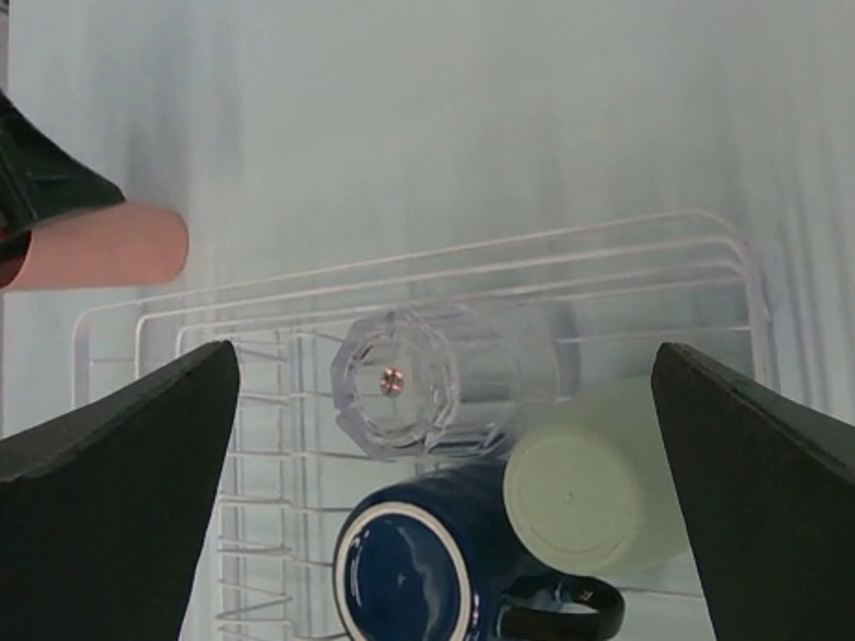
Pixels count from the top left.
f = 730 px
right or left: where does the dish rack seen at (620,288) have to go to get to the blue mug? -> left
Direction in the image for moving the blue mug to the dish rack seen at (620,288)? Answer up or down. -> up
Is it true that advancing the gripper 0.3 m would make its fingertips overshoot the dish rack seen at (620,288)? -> yes
